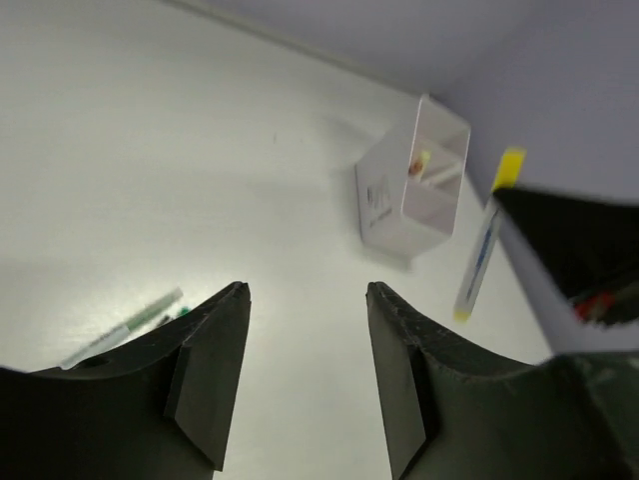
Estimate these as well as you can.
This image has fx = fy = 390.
Input: How far past the fingertips, in the pointing direction, is the white container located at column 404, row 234, in cm? Tell me briefly.
Output: Approx. 23.1cm.
Input: The white container: left or right of the hand? Tell me briefly.
Output: Going by the photo, right.
